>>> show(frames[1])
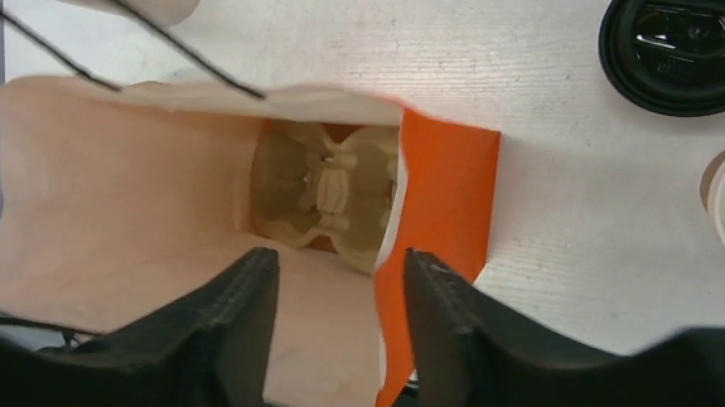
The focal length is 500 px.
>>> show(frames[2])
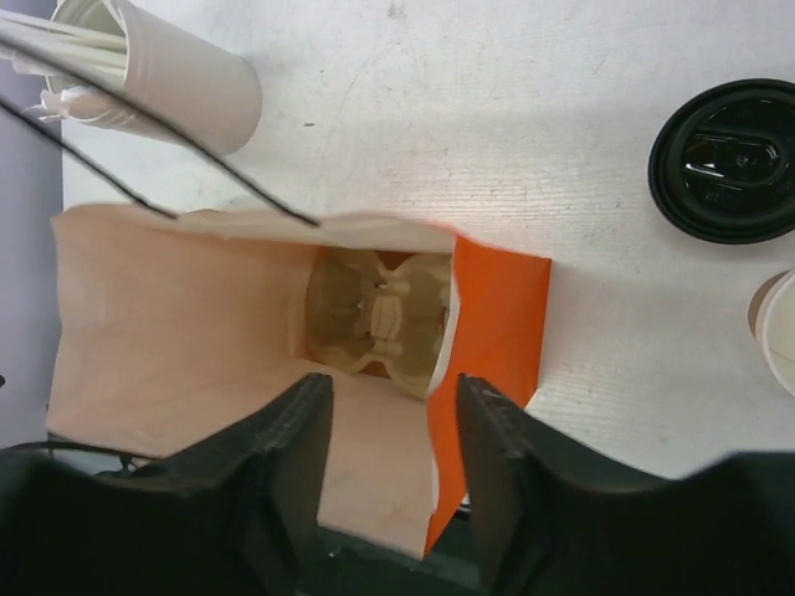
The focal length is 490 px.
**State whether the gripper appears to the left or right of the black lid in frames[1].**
left

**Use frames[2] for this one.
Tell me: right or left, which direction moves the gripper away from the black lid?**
left

